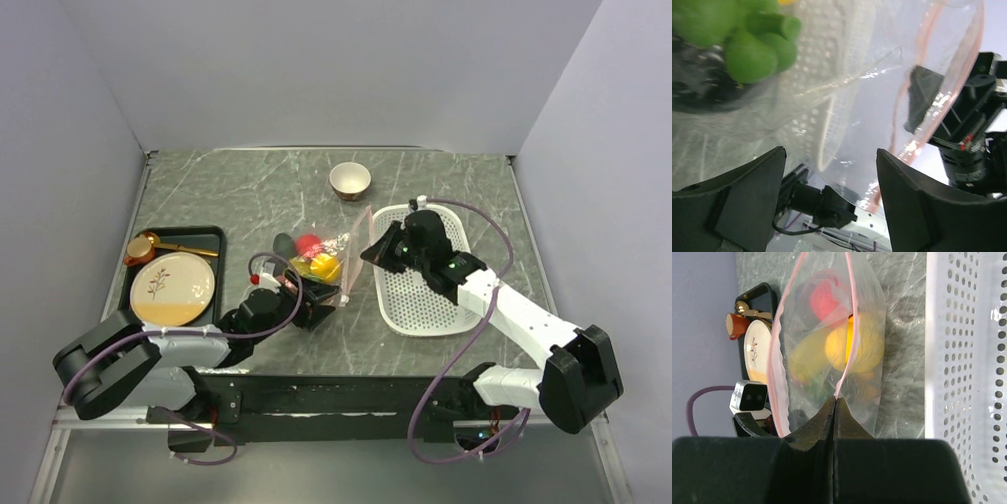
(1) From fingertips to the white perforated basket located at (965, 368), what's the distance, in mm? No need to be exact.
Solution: 140
